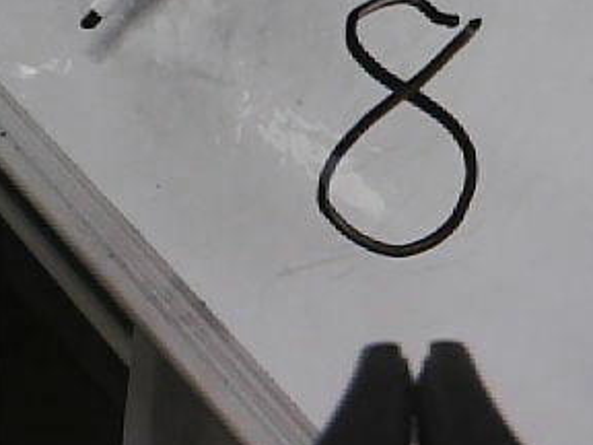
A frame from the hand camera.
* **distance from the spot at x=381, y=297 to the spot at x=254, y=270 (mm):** 46
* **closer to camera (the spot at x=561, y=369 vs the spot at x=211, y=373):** spot at x=561, y=369
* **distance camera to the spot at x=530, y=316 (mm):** 275
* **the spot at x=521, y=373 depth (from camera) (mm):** 273
